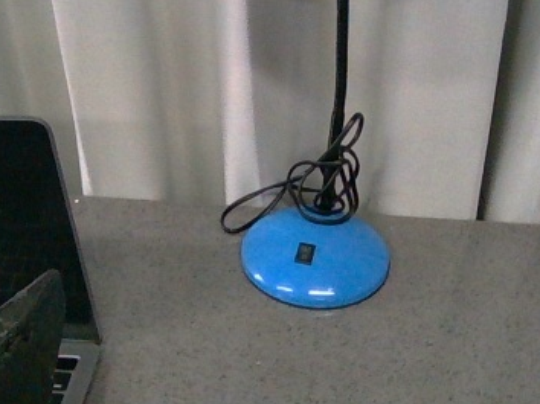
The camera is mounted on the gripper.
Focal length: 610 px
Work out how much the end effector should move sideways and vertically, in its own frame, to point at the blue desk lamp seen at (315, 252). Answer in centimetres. right 4.6, down 27.8
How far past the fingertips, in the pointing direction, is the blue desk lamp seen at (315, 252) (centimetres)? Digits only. 34.9
